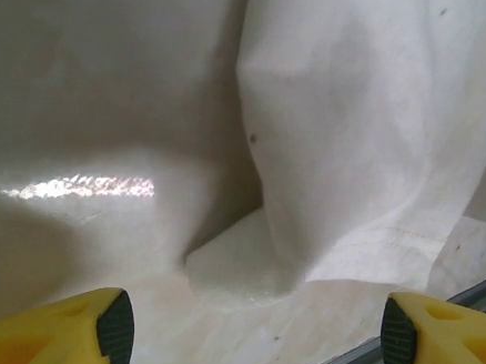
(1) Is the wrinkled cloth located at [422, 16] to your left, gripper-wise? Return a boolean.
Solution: False
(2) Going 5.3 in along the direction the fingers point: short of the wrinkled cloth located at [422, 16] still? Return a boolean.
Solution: False
